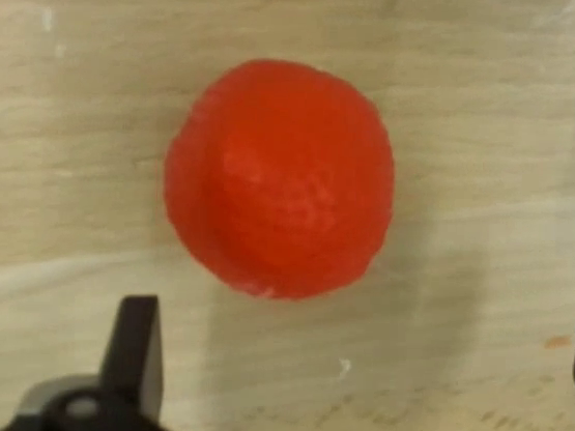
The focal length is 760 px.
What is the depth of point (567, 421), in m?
0.18
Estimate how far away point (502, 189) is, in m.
0.17
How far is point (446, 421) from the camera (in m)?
0.18
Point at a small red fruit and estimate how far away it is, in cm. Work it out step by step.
Pixel: (277, 178)
Edges: (164, 169), (393, 189)
Size in the image = √((393 − 164)² + (189 − 169)²) = 230 px
Actual size ≈ 4.4 cm
Depth = focal length × actual size / size in the image = 760 × 4.4 / 230 = 14.5 cm
